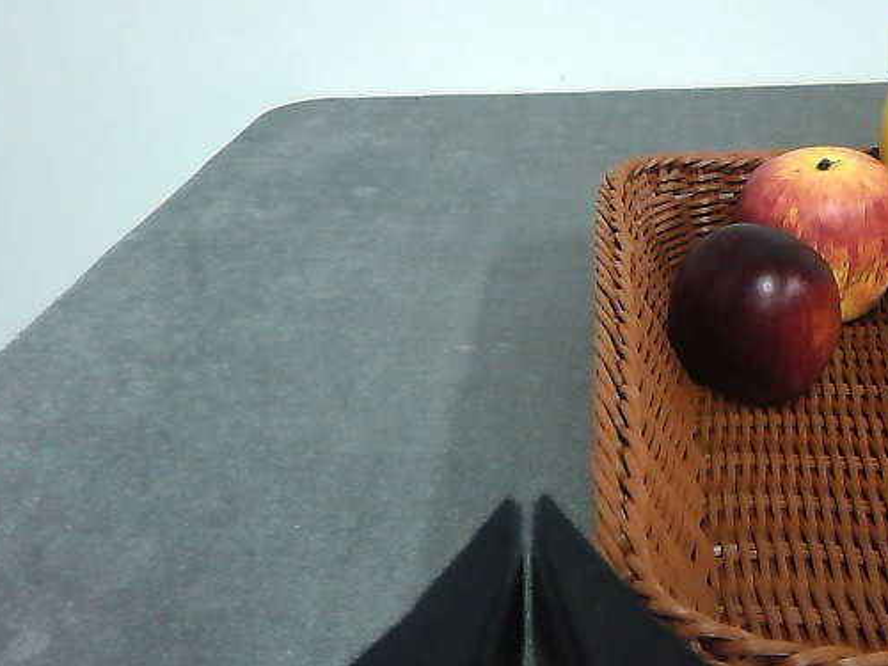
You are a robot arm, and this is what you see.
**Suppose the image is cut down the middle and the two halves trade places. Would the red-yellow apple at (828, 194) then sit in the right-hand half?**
No.

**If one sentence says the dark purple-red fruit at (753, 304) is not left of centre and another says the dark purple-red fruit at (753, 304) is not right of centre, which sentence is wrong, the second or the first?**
The second.

